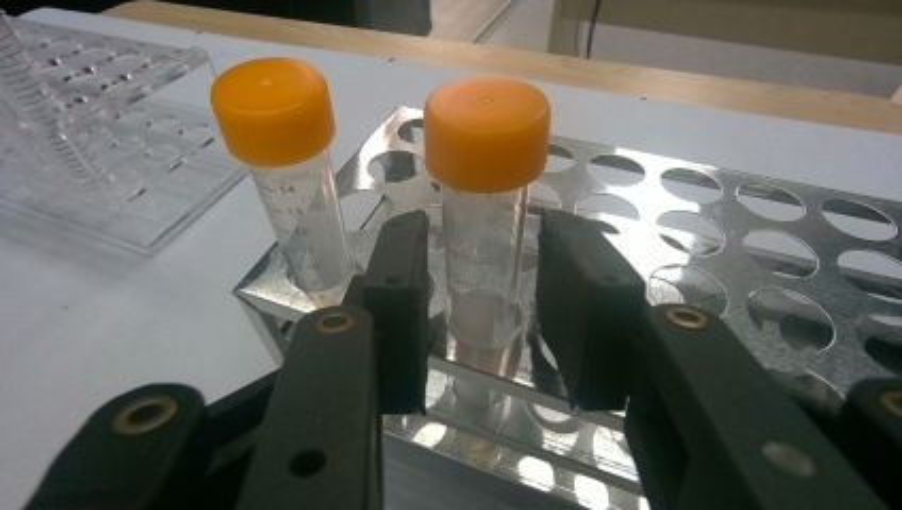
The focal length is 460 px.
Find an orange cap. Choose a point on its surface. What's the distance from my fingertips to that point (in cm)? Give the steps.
Where the fingertips would meet: at (486, 290), depth ≈ 11.2 cm
Orange cap: at (271, 100), depth ≈ 8.0 cm
Ahead = object depth - fingertip depth = 8.0 - 11.2 = -3.2 cm
Right of the fingertips ≈ -4.0 cm
Down from the fingertips ≈ -3.5 cm
Straight-line distance = √(ahead² + right² + down²) = √((-3.2)² + (-4.0)² + (-3.5)²) = 6.2 cm
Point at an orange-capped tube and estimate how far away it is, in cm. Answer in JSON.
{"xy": [486, 115], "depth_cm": 7.2}
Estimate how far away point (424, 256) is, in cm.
9.0
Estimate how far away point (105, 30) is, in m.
0.433
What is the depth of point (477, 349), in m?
0.108
